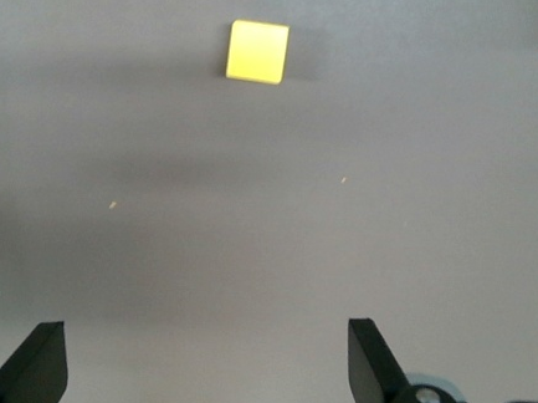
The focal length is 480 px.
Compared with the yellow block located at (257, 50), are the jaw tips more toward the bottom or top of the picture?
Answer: bottom
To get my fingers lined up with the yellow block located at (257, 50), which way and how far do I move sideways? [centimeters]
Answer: 3.0cm right
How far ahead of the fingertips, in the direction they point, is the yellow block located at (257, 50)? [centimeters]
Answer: 28.1cm
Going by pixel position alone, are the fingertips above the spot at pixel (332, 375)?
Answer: yes
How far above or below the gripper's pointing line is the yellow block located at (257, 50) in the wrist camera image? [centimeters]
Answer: 12.0cm up
